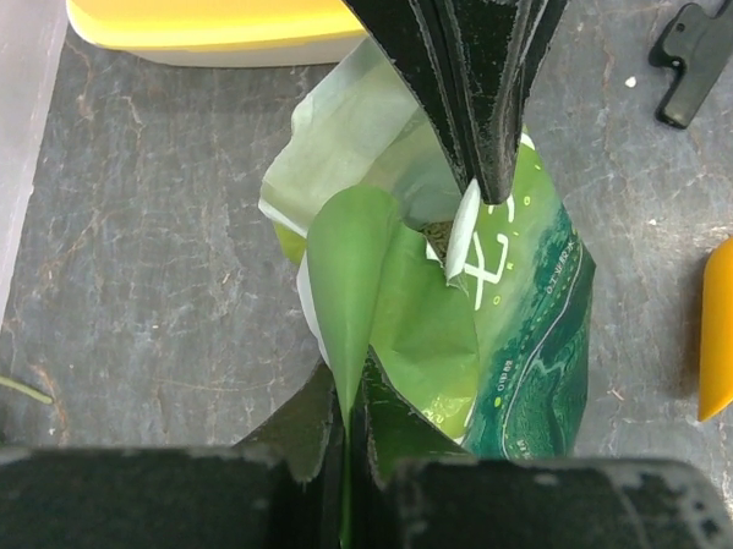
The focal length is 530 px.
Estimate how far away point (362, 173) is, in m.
0.195
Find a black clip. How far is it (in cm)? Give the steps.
Pixel: (700, 39)
Opposite edges: (666, 27), (725, 64)
Size in the image = √((725 - 666)² + (64 - 27)²) = 70 px
Actual size ≈ 4.4 cm
Distance from the camera = focal length · actual size / size in the image = 530 · 4.4 / 70 = 33.3 cm
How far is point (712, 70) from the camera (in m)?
0.335
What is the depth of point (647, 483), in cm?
3.3
